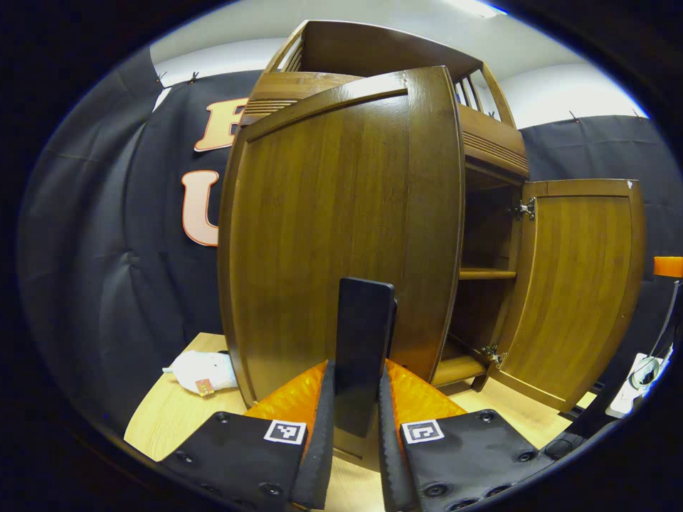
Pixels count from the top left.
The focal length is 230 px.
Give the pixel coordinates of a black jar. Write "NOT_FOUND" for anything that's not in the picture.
NOT_FOUND
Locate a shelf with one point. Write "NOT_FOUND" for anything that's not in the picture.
[486, 273]
